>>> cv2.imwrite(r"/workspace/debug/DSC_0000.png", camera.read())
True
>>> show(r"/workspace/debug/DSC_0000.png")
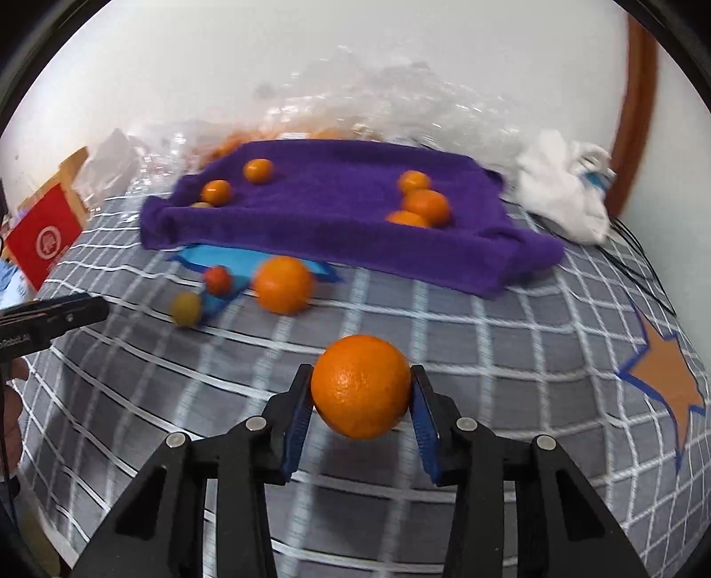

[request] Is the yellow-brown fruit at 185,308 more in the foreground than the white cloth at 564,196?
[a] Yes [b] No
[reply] a
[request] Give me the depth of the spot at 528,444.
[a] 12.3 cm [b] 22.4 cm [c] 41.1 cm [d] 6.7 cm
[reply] d
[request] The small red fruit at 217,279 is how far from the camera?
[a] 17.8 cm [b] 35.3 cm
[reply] a
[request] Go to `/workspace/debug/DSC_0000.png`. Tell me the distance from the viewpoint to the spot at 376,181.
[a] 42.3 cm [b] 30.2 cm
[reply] b
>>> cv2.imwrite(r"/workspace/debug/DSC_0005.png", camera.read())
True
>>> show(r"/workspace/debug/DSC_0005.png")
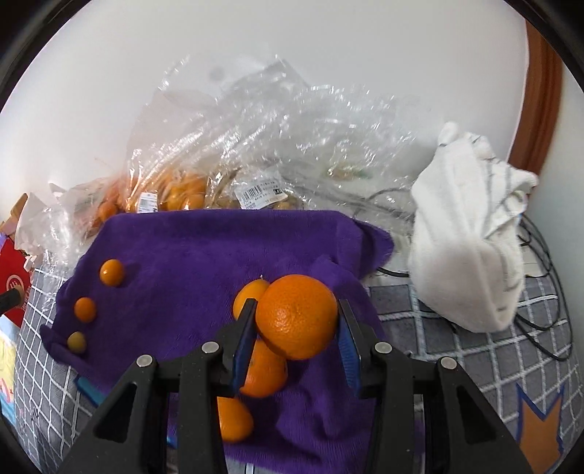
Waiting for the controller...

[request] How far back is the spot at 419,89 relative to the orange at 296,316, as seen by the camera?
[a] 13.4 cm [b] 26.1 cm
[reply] a
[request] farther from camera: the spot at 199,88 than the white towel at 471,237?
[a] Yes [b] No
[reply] a
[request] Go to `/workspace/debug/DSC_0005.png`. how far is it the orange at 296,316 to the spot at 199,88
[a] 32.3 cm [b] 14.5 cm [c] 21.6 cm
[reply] a
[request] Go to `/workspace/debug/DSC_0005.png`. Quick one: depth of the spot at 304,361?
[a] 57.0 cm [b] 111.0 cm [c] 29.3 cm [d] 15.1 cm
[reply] d
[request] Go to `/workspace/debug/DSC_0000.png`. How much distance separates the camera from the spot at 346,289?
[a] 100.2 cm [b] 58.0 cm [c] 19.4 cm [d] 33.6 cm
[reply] c
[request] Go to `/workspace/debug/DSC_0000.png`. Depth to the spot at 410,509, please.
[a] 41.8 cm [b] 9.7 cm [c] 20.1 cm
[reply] b
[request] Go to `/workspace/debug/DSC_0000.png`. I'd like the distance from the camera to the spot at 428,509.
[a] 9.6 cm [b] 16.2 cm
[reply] a
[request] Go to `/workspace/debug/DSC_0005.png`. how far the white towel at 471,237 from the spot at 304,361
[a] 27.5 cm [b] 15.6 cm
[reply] b
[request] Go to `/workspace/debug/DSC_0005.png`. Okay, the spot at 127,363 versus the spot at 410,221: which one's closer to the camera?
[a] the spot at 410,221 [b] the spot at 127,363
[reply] b
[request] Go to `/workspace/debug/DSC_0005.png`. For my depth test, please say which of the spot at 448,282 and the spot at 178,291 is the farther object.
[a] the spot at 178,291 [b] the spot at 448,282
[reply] a
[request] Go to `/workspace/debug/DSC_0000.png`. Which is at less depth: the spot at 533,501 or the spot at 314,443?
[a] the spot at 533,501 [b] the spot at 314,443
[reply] a
